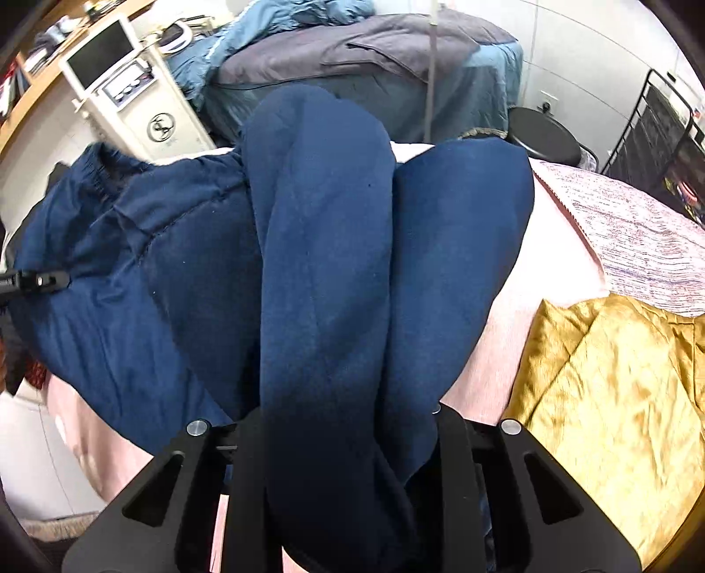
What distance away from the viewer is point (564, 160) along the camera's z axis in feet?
1.806

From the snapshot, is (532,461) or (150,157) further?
(150,157)

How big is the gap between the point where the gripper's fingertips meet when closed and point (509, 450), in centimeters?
8.7

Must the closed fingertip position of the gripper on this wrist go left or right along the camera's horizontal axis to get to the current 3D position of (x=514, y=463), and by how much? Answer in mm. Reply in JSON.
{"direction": "right", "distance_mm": 41}

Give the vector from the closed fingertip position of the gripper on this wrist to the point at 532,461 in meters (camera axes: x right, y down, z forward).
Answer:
(0.047, 0.010, -0.081)

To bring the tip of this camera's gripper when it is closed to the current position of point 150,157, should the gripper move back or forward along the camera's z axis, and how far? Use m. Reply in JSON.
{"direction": "forward", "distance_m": 0.690}

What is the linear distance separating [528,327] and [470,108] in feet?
2.082

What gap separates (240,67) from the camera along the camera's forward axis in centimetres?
75.4

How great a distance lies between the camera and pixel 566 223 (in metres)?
0.215

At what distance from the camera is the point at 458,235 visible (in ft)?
0.286

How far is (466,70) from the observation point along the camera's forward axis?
1.442 ft

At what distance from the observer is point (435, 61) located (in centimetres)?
42.6

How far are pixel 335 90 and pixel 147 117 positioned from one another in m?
0.747

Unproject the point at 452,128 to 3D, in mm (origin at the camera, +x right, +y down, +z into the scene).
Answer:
(287, -434, 622)

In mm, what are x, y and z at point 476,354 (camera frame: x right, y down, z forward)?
(105, 57, 201)

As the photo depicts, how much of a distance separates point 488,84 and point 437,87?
0.486ft

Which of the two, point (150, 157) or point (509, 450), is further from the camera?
point (150, 157)

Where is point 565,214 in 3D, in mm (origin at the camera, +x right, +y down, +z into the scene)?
(235, -77, 218)

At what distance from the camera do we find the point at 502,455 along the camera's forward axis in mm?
55

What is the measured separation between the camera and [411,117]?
616 millimetres

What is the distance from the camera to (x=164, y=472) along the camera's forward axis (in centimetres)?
4.6

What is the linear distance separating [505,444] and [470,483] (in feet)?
0.063

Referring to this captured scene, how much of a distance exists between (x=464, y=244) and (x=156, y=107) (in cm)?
119.6

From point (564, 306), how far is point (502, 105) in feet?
2.140

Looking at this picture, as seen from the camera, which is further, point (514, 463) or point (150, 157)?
point (150, 157)
